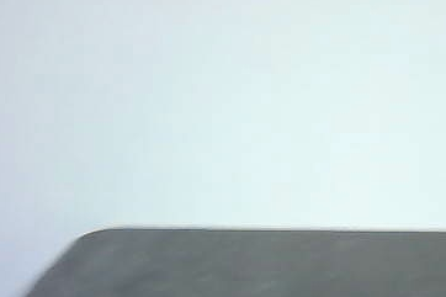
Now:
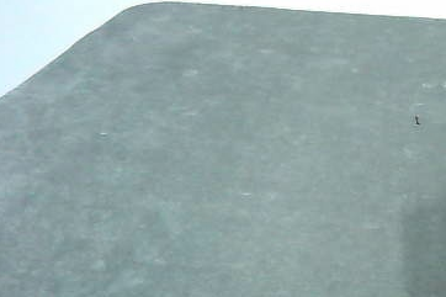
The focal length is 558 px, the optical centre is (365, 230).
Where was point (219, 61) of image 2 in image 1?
[165, 293]
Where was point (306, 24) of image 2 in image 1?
[238, 244]
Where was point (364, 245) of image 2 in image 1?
out of view
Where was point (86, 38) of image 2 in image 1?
[43, 276]
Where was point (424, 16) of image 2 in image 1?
[338, 229]
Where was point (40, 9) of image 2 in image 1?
out of view
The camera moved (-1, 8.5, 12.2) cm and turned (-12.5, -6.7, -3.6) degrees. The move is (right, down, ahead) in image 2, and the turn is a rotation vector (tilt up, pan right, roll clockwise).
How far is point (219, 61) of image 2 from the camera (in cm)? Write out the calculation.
In image 1: (165, 293)
Lens distortion: small
Without the rotation = (165, 293) rotated by (12.5, 6.7, 3.6) degrees = (236, 160)
Shift in y = 160 - 61 = 99 px
Pixels from centre = 160 - 230 = -70 px
Depth = (focal length × move down - pixels from centre × move ahead) / shift = (558 × 8.5 - (-70) × 12.2) / 99 = (4743 - (-854)) / 99 = 5597 / 99 = 56.5 cm
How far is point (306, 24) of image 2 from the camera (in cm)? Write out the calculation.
In image 1: (238, 244)
Lens distortion: small
Without the rotation = (238, 244) rotated by (12.5, 6.7, 3.6) degrees = (307, 116)
Shift in y = 116 - 24 = 92 px
Pixels from centre = 116 - 230 = -114 px
Depth = (focal length × move down - pixels from centre × move ahead) / shift = (558 × 8.5 - (-114) × 12.2) / 92 = (4743 - (-1390.8)) / 92 = 6133.8 / 92 = 66.7 cm
